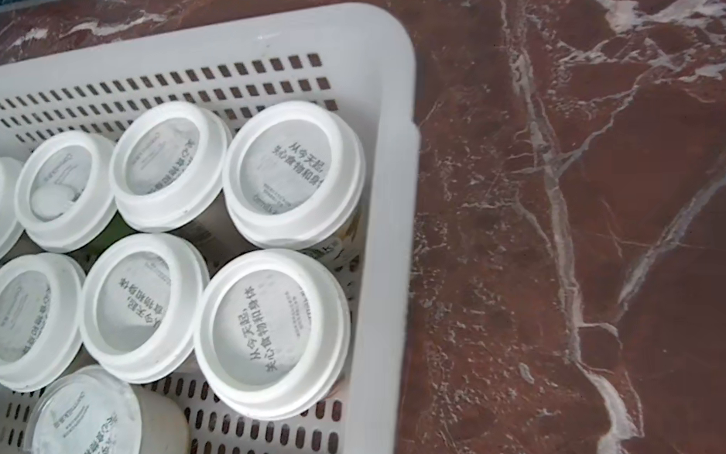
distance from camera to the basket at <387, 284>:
0.19 m
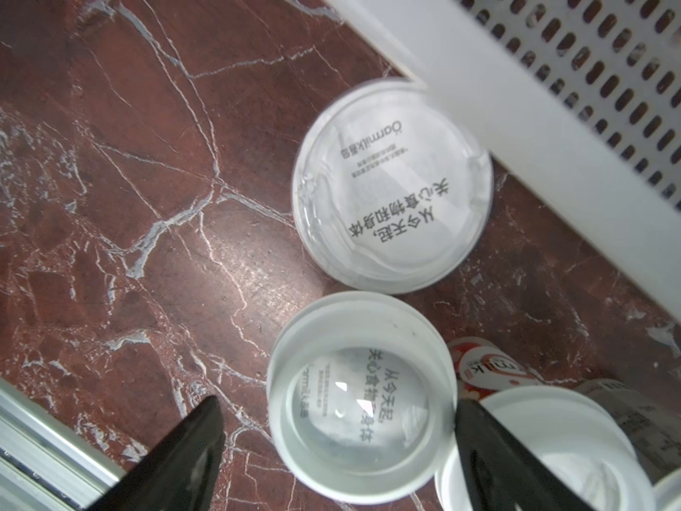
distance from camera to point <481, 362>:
0.15 m
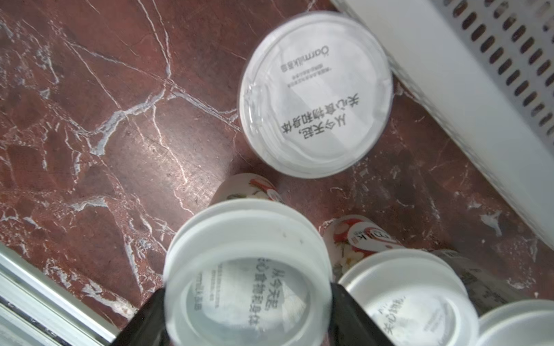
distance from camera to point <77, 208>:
0.17 m
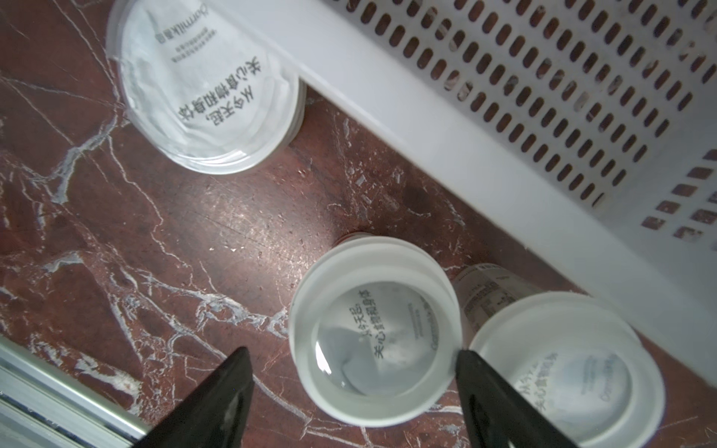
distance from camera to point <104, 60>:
0.15 m
